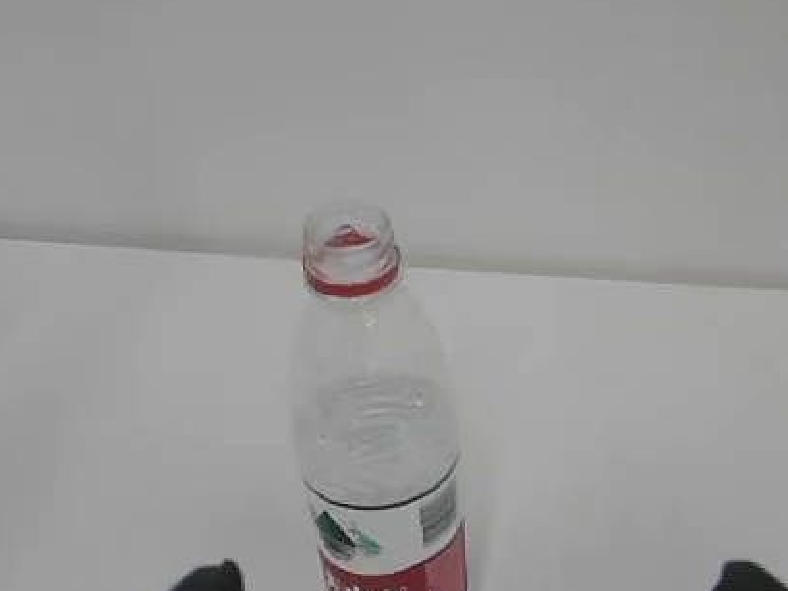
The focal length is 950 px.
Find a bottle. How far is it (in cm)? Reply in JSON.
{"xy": [375, 425], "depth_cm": 33.1}
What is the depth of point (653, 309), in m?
0.627
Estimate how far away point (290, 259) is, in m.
0.683
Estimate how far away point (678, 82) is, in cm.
56.7
